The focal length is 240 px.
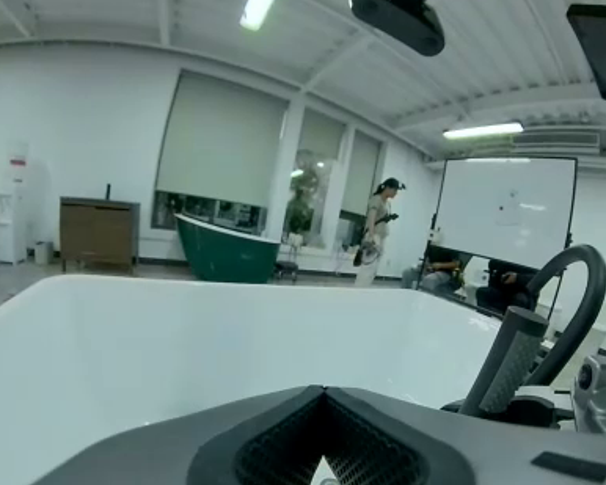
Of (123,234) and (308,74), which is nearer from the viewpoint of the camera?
(123,234)

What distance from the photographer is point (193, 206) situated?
301.5cm

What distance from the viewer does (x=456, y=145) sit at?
12.448 ft

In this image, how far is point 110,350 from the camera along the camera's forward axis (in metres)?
0.511

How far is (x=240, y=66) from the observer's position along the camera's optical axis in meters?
2.672

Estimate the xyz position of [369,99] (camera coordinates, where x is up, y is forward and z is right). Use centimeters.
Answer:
(221.4, 331.8, 98.0)

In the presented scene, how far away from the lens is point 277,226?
342.0cm

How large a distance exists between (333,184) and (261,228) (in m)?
1.339

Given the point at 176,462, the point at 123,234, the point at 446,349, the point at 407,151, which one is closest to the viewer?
the point at 176,462

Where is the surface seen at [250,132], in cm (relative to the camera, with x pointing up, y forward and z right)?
(151.8, 314.3, -72.7)

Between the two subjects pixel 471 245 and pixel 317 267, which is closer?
pixel 471 245

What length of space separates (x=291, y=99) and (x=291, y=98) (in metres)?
0.025

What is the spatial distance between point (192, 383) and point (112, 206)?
7.294 ft

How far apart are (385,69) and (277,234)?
2.609 meters

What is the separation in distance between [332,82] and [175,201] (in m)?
2.682

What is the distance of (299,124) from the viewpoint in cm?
333.7

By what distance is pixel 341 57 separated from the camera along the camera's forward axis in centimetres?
229.5

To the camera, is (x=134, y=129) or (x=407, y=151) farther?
(x=407, y=151)

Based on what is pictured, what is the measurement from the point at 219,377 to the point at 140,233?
2.797 m

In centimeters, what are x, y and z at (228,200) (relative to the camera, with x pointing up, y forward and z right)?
(58.9, 319.5, -101.7)

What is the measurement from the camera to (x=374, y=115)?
3.555 m

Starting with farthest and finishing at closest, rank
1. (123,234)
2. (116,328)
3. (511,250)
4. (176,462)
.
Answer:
(123,234) → (511,250) → (116,328) → (176,462)

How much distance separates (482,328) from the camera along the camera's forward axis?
749mm
